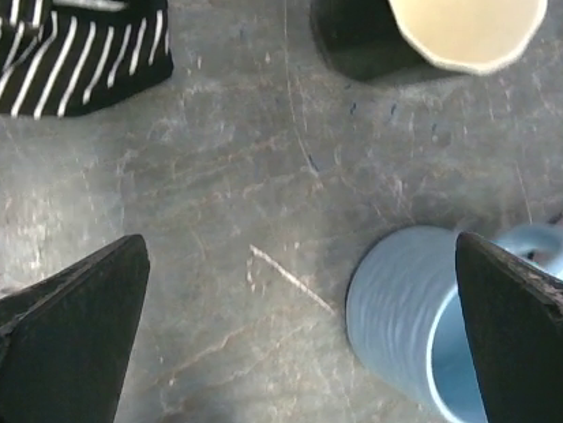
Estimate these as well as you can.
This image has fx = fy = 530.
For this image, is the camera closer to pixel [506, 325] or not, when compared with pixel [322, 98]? yep
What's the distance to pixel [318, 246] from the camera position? 0.32 m
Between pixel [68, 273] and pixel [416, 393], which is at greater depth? pixel [416, 393]
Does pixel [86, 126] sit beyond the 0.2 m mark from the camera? yep
